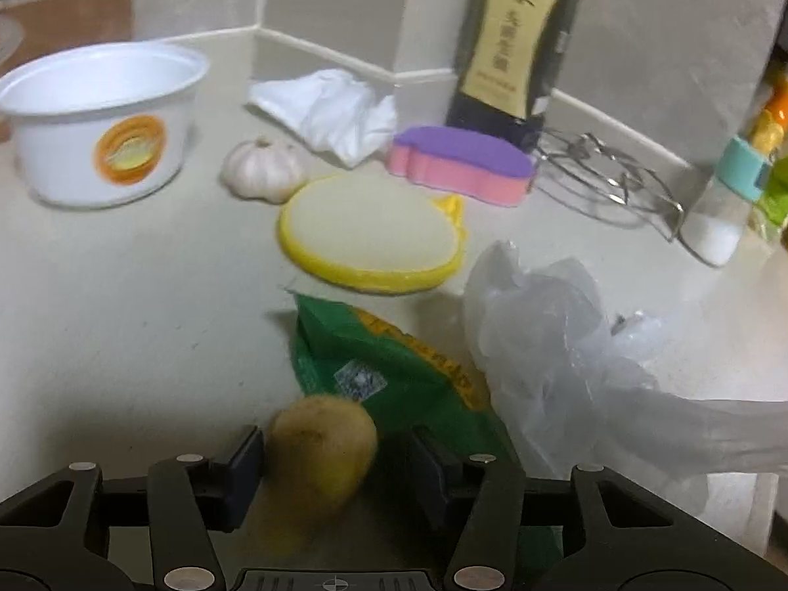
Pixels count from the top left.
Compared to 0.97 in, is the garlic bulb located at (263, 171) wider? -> Yep.
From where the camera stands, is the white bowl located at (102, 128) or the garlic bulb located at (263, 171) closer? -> white bowl
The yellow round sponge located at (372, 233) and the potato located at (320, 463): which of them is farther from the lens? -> yellow round sponge
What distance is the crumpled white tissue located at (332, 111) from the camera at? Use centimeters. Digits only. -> 35.7
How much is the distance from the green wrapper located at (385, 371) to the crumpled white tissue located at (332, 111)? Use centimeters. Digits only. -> 24.7
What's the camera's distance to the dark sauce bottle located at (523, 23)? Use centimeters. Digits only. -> 34.3
